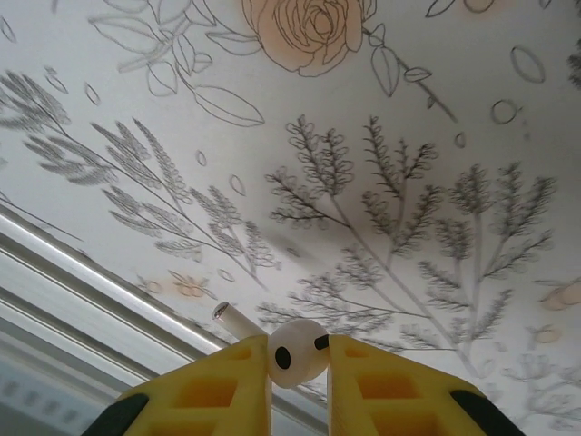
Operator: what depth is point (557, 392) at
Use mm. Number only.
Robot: 139
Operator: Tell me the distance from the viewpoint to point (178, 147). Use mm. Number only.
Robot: 105
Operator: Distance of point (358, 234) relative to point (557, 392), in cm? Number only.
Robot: 11
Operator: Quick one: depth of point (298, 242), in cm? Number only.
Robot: 12
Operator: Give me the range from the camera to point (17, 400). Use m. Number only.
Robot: 0.19
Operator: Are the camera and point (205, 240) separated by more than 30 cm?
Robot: no
